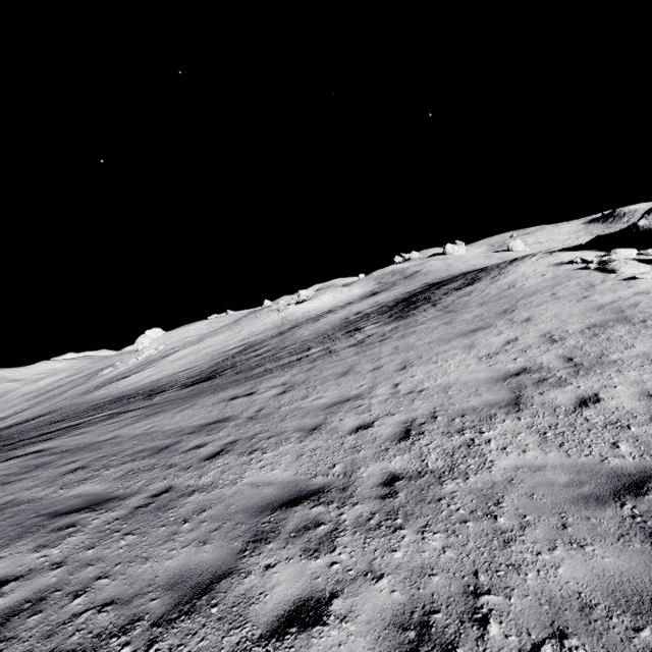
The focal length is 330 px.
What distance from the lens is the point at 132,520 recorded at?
5.08 metres

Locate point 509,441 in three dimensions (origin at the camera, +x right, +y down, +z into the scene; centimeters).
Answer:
(292, 184, 518)

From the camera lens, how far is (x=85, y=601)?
3479 mm

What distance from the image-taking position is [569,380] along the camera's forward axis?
6727 mm

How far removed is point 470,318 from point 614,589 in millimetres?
11999

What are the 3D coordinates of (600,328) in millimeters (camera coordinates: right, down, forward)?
(7580, 70, 9000)

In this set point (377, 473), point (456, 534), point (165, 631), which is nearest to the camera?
point (165, 631)

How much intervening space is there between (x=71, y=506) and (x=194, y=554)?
375 cm

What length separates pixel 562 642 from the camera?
7.56ft

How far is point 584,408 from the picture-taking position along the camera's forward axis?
5.63 m

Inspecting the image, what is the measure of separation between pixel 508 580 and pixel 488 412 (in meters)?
3.72

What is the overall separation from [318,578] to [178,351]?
44.2m

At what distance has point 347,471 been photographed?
17.6 feet

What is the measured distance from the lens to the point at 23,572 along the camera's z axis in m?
4.19

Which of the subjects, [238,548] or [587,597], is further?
[238,548]

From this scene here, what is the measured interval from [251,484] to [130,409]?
45.9 feet

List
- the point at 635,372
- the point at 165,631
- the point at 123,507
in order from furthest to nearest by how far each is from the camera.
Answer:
the point at 635,372
the point at 123,507
the point at 165,631

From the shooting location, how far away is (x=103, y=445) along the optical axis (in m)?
10.1

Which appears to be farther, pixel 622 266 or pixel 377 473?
pixel 622 266

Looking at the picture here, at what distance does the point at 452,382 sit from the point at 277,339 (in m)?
23.0

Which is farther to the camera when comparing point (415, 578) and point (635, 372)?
point (635, 372)

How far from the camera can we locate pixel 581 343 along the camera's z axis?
27.6 feet

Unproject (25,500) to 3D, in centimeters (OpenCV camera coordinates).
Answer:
(-636, 370, 691)
